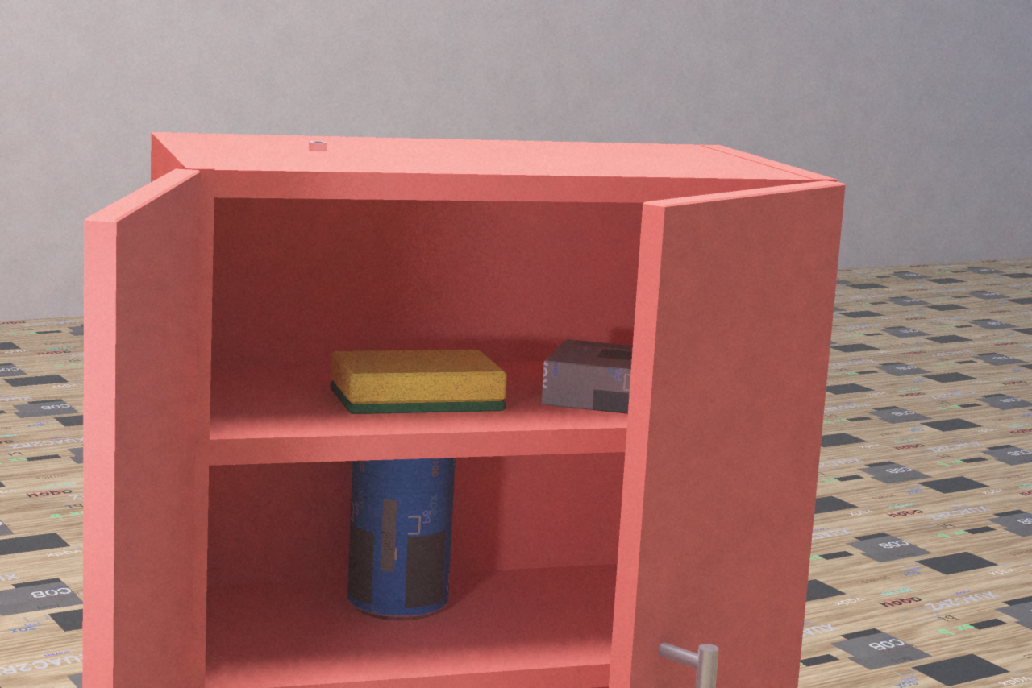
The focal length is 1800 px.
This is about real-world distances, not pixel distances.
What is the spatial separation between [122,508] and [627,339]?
1.641 feet

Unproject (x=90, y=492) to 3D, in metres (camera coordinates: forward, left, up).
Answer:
(0.805, 0.191, -0.067)

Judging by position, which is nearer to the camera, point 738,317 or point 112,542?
point 112,542

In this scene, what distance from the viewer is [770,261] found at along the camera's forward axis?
1.012m

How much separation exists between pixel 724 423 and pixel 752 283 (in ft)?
0.261

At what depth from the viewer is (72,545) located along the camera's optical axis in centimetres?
218.8

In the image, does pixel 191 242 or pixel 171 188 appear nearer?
pixel 171 188

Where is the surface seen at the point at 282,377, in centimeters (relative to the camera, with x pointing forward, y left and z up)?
(114.3, 14.8, -2.1)

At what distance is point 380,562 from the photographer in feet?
3.738

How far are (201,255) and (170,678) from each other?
0.227 meters

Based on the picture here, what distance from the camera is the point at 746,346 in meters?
1.009

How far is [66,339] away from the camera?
10.740 ft

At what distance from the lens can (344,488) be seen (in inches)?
47.54

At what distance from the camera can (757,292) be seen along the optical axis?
3.303ft

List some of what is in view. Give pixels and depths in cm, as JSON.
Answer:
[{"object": "nut", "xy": [318, 146], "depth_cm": 107.0}]

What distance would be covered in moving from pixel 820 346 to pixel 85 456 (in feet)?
1.522

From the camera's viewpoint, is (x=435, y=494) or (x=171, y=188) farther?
(x=435, y=494)

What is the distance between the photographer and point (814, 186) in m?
1.037
